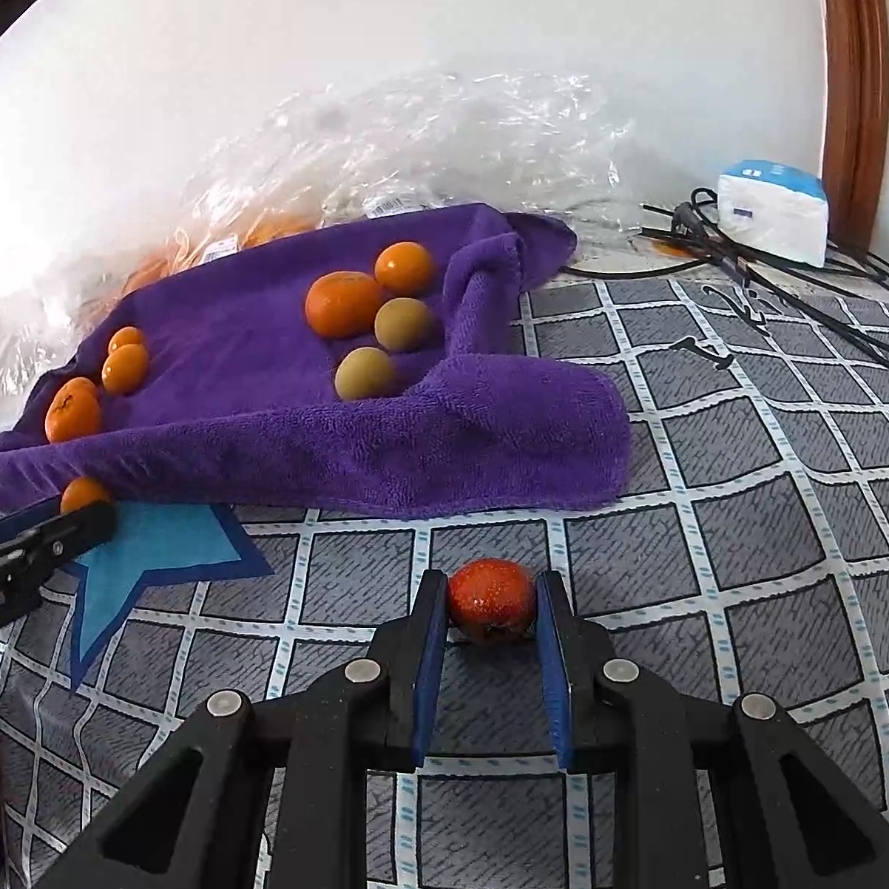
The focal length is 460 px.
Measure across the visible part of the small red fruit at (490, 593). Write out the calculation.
Physical size ≈ 2.2 cm
Edge pixels: (489, 557), (493, 640)
Size in pixels = sqrt((493 - 489)^2 + (640 - 557)^2) = 83 px
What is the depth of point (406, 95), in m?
0.299
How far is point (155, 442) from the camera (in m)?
0.143
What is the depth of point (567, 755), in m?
0.065
